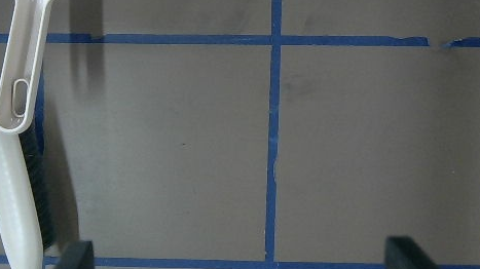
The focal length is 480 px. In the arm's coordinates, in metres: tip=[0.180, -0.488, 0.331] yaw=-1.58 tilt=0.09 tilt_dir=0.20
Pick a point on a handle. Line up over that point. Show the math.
Handle: pixel (22, 64)
Spot straight below the gripper: (222, 129)
Error right in the picture ≈ -0.180 m
Error up in the picture ≈ 0.070 m
Picture right, in the arm's axes = (cos(yaw), sin(yaw)) = (cos(-1.58), sin(-1.58)) = (-0.009, -1.000)
Picture up, in the arm's axes = (-sin(yaw), cos(yaw)) = (1.000, -0.009)
Move = error right * picture right + error up * picture up = -0.180 * (-0.009, -1.000) + 0.070 * (1.000, -0.009) = (0.072, 0.179) m
New position = tip + move = (0.180, -0.488) + (0.072, 0.179) = (0.252, -0.309) m
Distance to move = sqrt(0.072^2 + 0.179^2) = 0.193 m
Lined up before moving (within 0.02 m)? 0.193 >= 0.02, so no
